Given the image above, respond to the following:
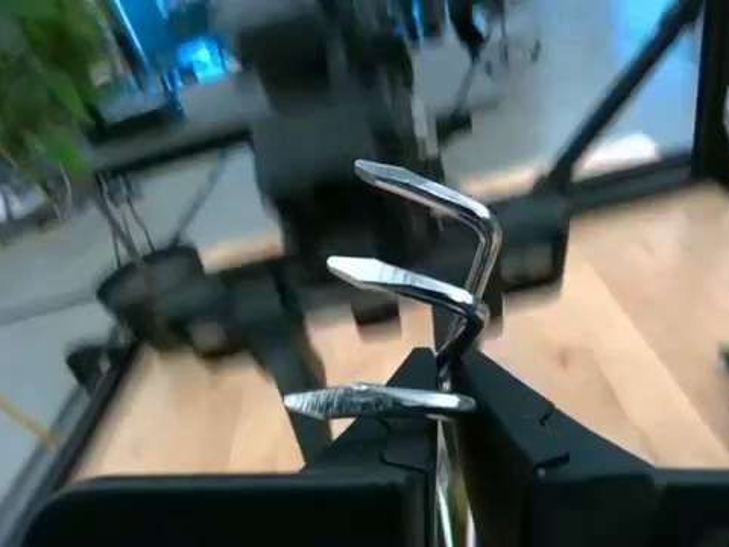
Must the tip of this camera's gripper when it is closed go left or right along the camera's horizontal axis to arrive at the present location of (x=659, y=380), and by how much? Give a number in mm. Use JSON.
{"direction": "right", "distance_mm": 219}

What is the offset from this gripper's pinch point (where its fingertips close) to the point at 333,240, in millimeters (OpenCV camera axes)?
(-29, -34, 99)

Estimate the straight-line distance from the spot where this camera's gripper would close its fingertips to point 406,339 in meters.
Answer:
0.397

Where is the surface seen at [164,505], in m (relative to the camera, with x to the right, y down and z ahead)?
(-0.015, 0.017, 0.036)

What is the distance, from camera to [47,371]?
225.8cm

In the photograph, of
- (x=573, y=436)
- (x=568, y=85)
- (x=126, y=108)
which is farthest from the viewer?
(x=568, y=85)

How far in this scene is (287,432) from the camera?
444 millimetres

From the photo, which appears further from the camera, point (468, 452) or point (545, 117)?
point (545, 117)

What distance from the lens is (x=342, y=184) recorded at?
0.188 meters

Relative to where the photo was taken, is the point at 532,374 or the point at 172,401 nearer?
the point at 532,374

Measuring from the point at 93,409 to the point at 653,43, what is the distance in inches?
27.94

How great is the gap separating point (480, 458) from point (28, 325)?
10.370 feet

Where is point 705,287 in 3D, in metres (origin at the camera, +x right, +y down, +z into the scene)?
(0.321, 0.013, 0.443)

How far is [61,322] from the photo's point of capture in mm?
2608

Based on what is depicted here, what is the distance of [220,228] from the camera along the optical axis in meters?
2.937

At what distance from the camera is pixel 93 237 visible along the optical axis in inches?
138.85

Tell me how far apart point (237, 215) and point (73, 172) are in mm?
2658

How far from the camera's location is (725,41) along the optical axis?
49.0 cm

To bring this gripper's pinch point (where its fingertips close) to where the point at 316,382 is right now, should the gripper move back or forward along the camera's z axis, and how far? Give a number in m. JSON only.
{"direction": "forward", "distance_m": 0.097}

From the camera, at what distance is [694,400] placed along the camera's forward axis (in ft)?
1.162

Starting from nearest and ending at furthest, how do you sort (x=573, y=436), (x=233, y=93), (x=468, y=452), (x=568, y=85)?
(x=573, y=436) < (x=468, y=452) < (x=233, y=93) < (x=568, y=85)

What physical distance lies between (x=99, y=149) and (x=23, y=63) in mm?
621

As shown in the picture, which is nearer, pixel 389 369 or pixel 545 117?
pixel 389 369

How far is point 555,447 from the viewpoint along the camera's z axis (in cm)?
6.1

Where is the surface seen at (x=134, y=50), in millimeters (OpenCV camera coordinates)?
(-351, -341, 770)

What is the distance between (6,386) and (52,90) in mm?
2379

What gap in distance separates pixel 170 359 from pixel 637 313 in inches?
19.98
